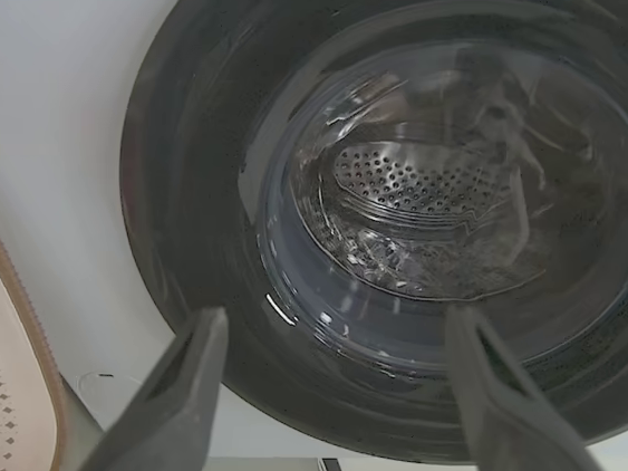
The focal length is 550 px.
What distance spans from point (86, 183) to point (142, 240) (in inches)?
2.87

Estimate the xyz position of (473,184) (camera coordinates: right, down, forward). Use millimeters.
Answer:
(130, -41, 439)

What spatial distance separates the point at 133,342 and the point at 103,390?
0.106 m

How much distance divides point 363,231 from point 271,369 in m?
0.161

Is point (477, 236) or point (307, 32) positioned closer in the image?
point (307, 32)

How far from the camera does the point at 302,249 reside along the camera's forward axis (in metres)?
0.486

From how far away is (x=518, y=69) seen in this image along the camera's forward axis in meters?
0.364

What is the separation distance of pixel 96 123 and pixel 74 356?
0.970 ft

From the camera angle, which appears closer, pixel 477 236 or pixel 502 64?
pixel 502 64

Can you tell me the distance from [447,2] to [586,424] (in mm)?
381

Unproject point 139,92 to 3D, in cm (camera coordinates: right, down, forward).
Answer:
(-11.7, -9.6, 38.2)

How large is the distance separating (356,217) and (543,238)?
0.159 m

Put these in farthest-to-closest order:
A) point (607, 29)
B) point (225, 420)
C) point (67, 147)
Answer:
point (225, 420)
point (67, 147)
point (607, 29)

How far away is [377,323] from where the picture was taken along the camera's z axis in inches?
20.77

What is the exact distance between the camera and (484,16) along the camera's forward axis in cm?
33.6

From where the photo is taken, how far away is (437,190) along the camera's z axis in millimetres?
450

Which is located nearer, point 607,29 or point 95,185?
point 607,29

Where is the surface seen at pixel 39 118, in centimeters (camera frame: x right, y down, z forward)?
(-21.3, -9.0, 44.2)

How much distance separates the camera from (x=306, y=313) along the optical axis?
508mm

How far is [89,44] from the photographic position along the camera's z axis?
40.1 centimetres

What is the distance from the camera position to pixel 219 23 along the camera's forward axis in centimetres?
35.0

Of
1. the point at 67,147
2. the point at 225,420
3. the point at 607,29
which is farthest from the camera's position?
the point at 225,420

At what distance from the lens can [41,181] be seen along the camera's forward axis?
18.69 inches
